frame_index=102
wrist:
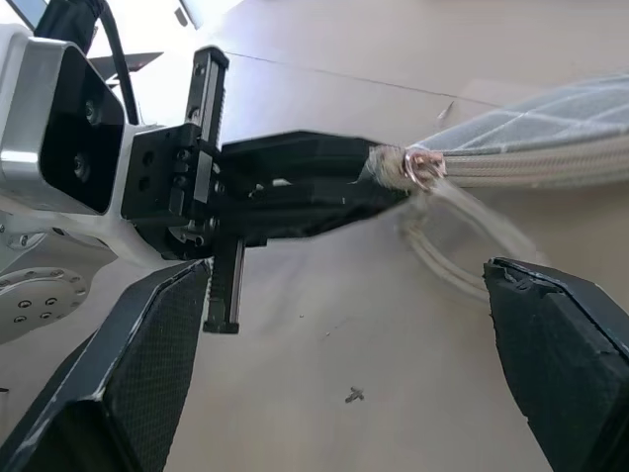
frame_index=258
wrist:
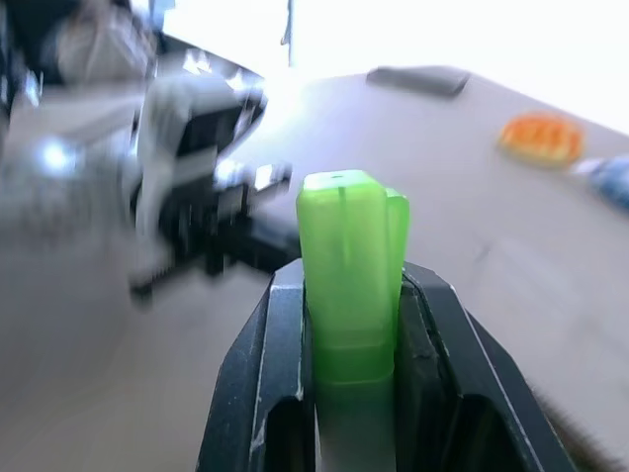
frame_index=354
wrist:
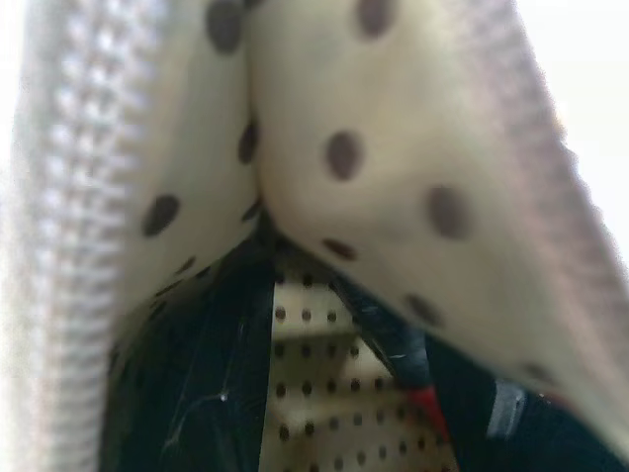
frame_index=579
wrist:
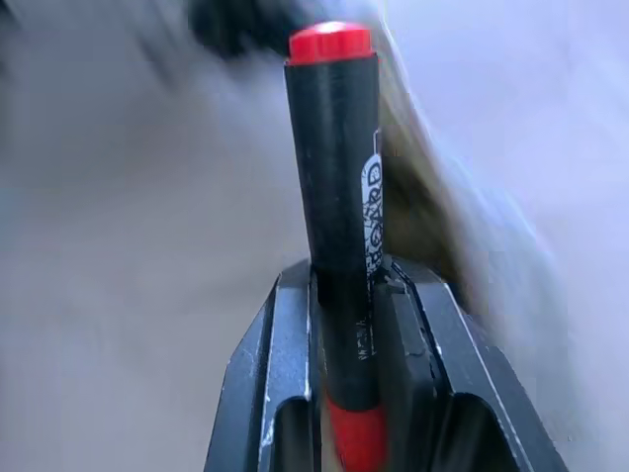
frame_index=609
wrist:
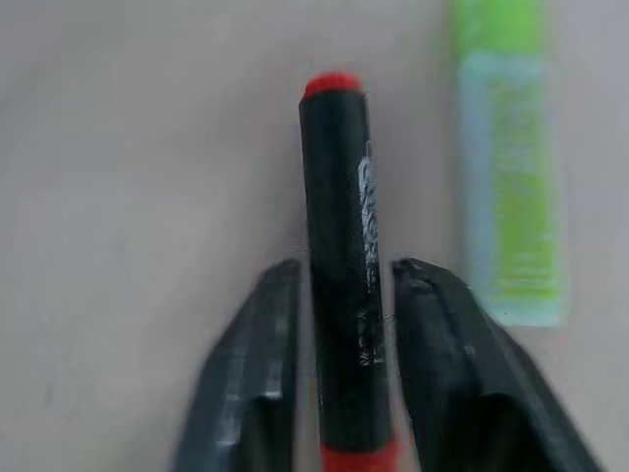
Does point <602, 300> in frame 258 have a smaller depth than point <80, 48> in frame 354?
no

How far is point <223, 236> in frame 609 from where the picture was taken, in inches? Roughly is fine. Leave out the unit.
4

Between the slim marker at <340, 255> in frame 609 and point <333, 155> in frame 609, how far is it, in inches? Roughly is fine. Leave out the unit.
1

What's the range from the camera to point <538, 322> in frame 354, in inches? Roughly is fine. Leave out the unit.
2

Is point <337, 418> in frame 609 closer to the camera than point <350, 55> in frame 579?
no

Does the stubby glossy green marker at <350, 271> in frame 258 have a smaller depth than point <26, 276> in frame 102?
yes

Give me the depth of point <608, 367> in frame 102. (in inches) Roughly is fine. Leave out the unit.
2

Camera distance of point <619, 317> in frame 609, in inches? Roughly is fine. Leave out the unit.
4

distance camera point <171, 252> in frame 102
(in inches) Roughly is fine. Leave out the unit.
6

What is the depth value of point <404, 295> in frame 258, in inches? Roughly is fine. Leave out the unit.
3

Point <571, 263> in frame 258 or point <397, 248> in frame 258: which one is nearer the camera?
point <397, 248> in frame 258

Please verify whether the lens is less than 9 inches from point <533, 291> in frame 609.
yes

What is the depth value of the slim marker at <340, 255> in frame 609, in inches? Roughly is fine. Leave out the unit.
4

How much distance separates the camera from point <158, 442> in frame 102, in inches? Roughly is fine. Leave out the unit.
3

